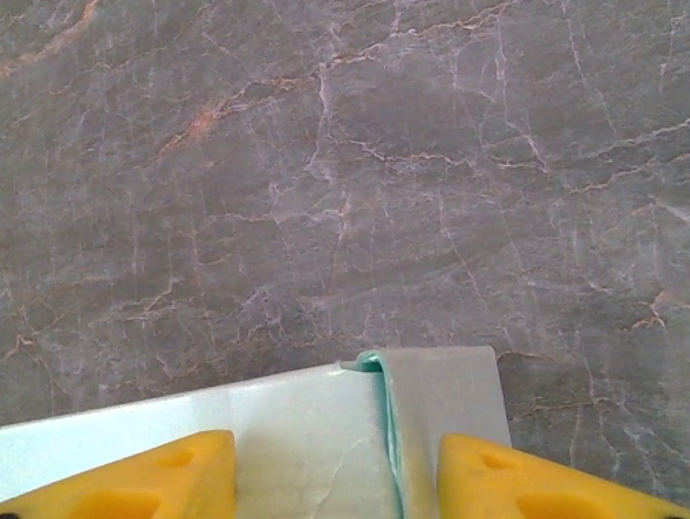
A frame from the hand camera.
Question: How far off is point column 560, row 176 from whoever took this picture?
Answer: Approx. 17.4 cm

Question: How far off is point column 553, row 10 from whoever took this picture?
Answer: Approx. 18.1 cm

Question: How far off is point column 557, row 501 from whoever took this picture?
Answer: Approx. 7.2 cm

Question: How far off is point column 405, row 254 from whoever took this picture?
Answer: Approx. 19.3 cm

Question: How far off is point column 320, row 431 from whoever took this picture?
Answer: Approx. 9.2 cm

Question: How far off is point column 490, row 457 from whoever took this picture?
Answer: Approx. 8.1 cm

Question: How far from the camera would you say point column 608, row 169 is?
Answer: Approx. 16.8 cm

